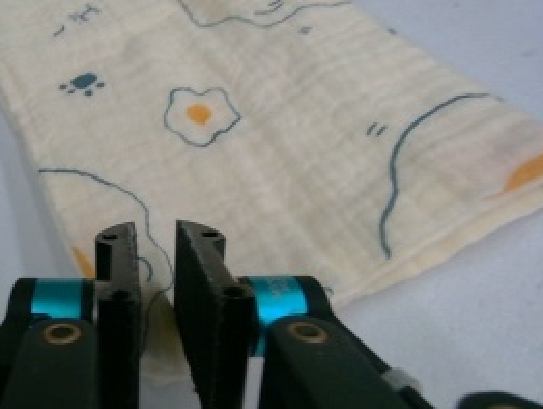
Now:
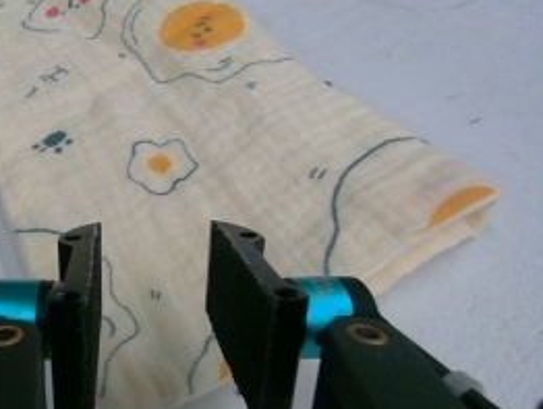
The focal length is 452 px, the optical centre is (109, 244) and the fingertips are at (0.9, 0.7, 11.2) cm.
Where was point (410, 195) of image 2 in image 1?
[482, 157]
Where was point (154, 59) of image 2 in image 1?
[195, 0]
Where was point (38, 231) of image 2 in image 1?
[65, 172]
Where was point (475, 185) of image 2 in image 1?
out of view
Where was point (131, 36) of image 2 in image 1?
out of view
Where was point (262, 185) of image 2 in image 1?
[312, 140]
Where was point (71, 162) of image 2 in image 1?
[102, 106]
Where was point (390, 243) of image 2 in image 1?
[457, 209]
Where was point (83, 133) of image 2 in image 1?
[116, 77]
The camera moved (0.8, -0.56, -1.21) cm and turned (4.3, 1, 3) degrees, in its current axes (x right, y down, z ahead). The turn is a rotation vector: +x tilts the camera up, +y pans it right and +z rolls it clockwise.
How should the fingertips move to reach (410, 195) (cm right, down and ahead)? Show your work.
In image 1: (482, 157)
Lens distortion: small
Without the rotation = (482, 157) rotated by (-4.3, -1, -3) degrees = (460, 174)
Parallax in x = 460 − 410 = 50 px
Pixels from centre = 460 − 109 = 351 px
Depth = (focal length × move right − pixels from centre × move ahead) ÷ parallax = (452 × 0.8 − 351 × (-1.21)) ÷ 50 = (361.6 − (-424.71)) ÷ 50 = 786.31 ÷ 50 = 15.7 cm
Right of the camera = (x − centre x) × depth ÷ focal length = (410 − 109) × 15.7 ÷ 452 = 10.5 cm
Down from the camera = (y − centre y) × depth ÷ focal length = (195 − 244) × 15.7 ÷ 452 = -1.7 cm
From the fingertips = (right, down, depth) − fingertips = (10.5, -1.7, 15.7) − (0.9, 0.7, 11.2) = (9.6, -2.4, 4.5) cm
Between the fingers? no
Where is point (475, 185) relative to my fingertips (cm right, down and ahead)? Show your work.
In image 1: out of view, so can't triangulate
Depth ≈ 14.8 cm
Right of the camera = (x − centre x) × depth ÷ focal length = (475 − 109) × 14.8 ÷ 452 = 12.0 cm
Down from the camera = (y − centre y) × depth ÷ focal length = (185 − 244) × 14.8 ÷ 452 = -1.9 cm
From the fingertips = (right, down, depth) − fingertips = (12.0, -1.9, 14.8) − (0.9, 0.7, 11.2) = (11.1, -2.6, 3.6) cm
Between the fingers? no
